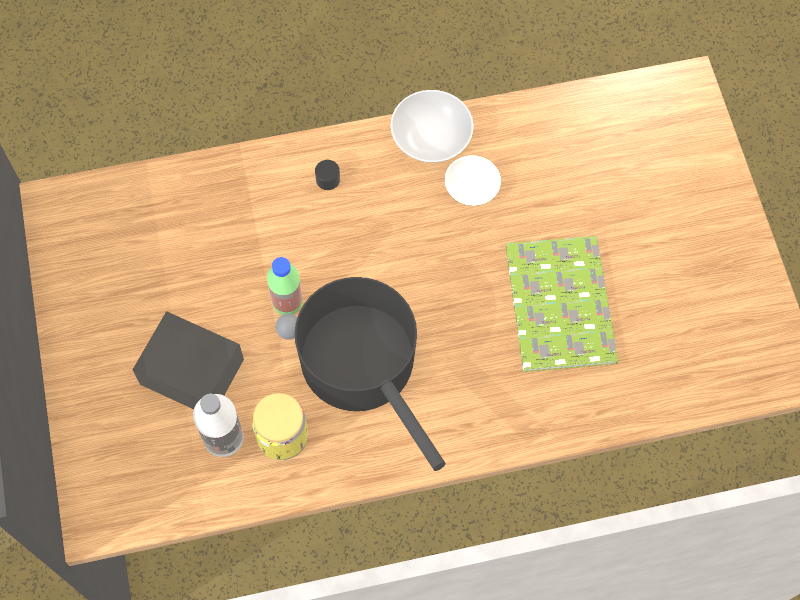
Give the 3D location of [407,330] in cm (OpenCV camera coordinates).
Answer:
(1.3, 5.2, 223.3)

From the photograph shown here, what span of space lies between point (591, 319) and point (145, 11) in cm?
157.7

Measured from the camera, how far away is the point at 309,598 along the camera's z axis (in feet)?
4.946

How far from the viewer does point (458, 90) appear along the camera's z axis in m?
3.180

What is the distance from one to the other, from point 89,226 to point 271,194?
32.8 centimetres

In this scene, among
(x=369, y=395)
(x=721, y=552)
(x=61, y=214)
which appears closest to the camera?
(x=721, y=552)

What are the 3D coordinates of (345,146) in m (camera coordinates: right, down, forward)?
(-0.100, -0.281, 2.399)

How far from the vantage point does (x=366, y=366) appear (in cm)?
223.1

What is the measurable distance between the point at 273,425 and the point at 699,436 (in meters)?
1.154

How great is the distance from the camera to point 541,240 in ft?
7.598

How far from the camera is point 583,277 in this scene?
7.511 feet

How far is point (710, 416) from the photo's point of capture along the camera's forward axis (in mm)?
2209

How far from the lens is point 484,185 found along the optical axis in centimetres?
236.7

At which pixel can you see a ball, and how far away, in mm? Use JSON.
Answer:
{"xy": [286, 326], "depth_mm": 2216}

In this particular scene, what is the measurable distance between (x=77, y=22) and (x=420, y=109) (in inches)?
48.12

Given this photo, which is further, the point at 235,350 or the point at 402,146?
the point at 402,146

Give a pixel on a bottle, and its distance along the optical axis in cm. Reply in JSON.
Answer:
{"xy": [218, 425], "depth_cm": 204.3}

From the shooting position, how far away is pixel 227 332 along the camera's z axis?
225.6cm

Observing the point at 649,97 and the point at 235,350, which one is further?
the point at 649,97
